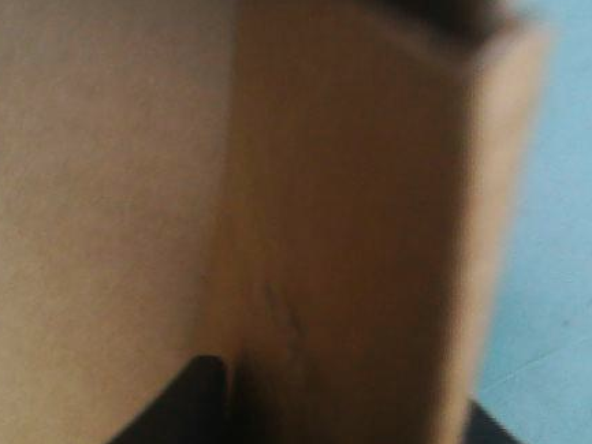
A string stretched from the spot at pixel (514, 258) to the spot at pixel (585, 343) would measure 3.3 cm.
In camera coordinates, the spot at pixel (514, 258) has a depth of 20.9 cm.
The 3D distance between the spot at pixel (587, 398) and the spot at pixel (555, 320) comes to 2.5 cm.
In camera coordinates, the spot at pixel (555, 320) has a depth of 20.7 cm.
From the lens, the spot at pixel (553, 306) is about 20.7 cm away.
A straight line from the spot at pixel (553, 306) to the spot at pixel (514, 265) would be 1.7 cm long.
